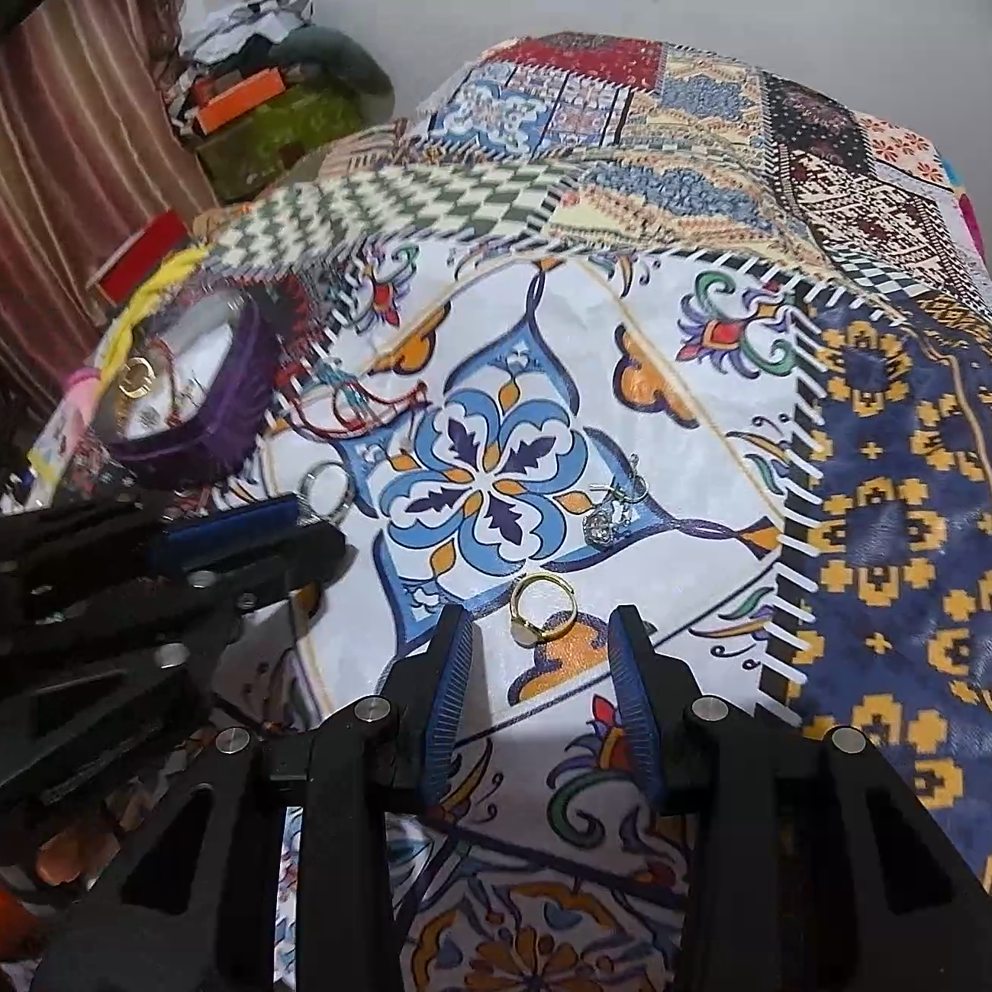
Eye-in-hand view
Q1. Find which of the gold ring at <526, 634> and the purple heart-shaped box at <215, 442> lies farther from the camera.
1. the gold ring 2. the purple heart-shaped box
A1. 2.

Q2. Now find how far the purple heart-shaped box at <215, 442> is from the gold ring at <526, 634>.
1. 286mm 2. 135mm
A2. 2.

